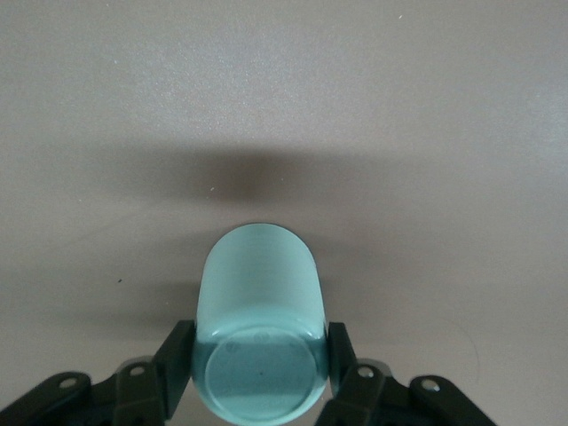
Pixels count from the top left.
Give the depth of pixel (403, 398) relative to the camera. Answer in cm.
Looks like 10.6 cm.
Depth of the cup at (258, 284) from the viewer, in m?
The camera is 0.150 m from the cup at (258, 284).
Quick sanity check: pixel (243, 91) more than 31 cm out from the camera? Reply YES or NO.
NO.
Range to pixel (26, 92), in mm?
Roughly 180 mm from the viewpoint.
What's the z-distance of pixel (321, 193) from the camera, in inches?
8.1 in or so.
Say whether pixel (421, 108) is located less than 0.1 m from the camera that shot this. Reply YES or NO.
NO.
